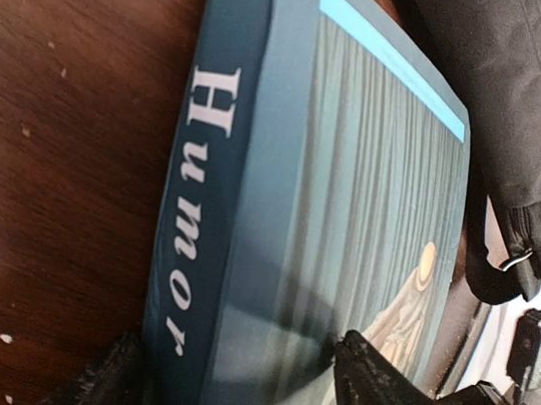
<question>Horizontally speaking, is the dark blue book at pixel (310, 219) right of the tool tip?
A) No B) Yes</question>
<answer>B</answer>
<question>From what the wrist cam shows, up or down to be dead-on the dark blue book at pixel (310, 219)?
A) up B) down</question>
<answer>A</answer>
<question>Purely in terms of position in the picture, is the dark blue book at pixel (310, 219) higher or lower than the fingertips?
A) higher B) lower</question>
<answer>A</answer>
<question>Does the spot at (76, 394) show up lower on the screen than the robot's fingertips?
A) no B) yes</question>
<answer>B</answer>
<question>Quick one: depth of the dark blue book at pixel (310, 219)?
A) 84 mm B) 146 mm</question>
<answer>A</answer>
